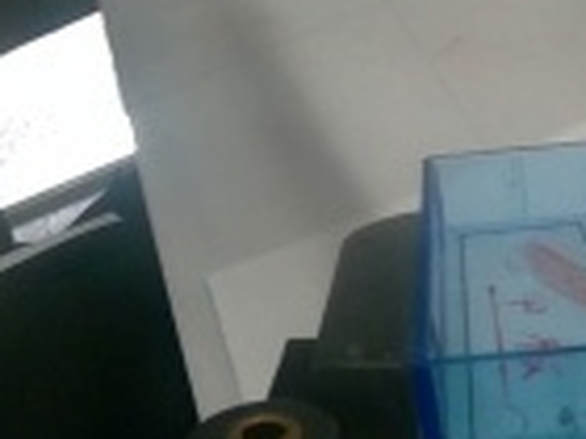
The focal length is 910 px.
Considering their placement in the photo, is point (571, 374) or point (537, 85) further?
point (537, 85)

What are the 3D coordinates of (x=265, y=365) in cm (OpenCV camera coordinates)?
(-0.6, 4.0, 25.4)

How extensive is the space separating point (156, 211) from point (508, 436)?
242 mm

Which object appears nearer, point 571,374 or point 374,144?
point 571,374

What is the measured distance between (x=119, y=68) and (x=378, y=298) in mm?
295

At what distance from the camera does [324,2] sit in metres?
0.357

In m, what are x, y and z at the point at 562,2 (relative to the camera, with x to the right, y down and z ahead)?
(0.097, -0.078, 0.316)

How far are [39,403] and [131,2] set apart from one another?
18.5cm

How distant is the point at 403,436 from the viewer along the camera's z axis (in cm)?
7.6

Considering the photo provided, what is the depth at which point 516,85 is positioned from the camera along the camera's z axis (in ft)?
0.971

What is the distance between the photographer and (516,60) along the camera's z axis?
0.304m

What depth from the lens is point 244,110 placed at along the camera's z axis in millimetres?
329

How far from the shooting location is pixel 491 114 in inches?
11.44

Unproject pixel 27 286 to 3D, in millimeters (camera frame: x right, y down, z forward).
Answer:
(-88, 23, 325)

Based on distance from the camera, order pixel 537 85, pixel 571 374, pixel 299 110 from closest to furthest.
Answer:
1. pixel 571 374
2. pixel 537 85
3. pixel 299 110

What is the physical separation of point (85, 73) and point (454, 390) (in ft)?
4.666

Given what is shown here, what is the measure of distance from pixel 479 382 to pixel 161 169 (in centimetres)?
25.5

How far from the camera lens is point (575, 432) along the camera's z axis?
0.242 ft

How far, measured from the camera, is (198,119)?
13.11 inches

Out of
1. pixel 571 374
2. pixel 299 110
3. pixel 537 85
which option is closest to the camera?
pixel 571 374

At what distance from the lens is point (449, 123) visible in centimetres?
29.4

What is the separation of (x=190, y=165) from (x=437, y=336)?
0.799ft
